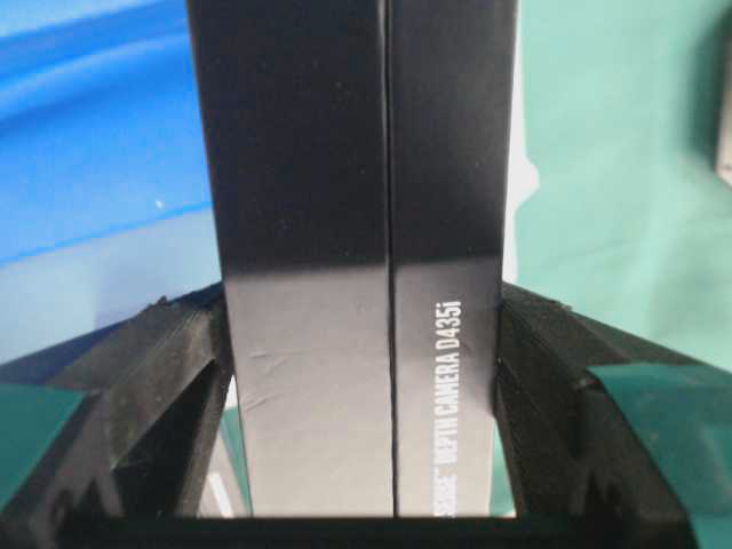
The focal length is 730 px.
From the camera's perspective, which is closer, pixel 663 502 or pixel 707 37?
pixel 663 502

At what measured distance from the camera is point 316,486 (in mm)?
152

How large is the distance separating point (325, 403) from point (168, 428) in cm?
3.0

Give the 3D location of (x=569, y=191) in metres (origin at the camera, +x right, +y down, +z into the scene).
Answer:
(0.141, -0.051, 0.479)

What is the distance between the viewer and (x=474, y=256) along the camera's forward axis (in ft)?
0.439

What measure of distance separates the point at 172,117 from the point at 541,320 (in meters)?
0.268

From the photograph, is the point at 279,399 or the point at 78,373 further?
the point at 279,399

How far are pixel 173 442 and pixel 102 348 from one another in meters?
0.027

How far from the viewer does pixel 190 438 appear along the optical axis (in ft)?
0.460

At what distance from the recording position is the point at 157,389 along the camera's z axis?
0.405ft

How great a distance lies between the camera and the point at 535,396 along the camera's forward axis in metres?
0.130

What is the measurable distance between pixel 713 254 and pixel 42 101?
1.523 feet

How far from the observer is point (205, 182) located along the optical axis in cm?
37.0

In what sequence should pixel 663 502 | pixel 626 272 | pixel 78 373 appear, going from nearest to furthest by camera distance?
pixel 663 502 → pixel 78 373 → pixel 626 272

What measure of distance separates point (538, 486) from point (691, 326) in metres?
0.499

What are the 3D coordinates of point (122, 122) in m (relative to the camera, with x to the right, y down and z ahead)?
(-0.110, -0.069, 0.345)

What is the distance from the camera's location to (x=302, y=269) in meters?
0.133

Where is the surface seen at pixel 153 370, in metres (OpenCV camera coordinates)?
(-0.033, 0.017, 0.121)

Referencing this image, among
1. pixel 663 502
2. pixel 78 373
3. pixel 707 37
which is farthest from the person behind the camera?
pixel 707 37

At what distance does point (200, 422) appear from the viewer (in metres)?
0.144

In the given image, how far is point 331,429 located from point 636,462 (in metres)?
0.071

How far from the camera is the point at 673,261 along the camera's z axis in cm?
53.3
